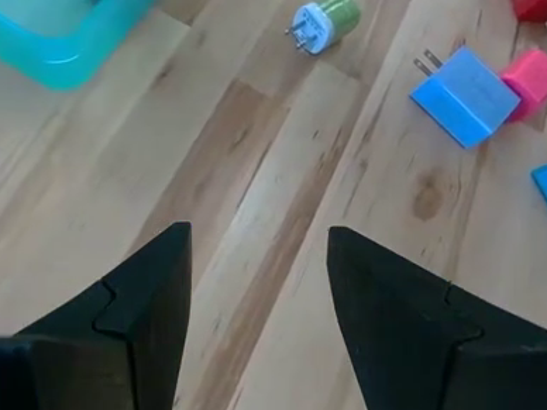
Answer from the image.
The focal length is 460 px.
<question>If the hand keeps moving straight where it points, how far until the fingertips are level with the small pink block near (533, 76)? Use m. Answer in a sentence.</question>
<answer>The gripper's remaining advance to be level with the small pink block near (533, 76) is 0.222 m.</answer>
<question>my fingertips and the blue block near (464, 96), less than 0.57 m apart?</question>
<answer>Yes.</answer>
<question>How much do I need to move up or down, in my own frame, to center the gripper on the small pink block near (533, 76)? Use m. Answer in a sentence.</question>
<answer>Measured in the wrist cam image, the small pink block near (533, 76)'s vertical distance from the end effector's aim line is 0.011 m up.</answer>
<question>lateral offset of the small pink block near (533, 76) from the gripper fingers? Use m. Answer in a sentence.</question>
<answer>The off-center distance of the small pink block near (533, 76) from the gripper centerline is 0.208 m right.</answer>
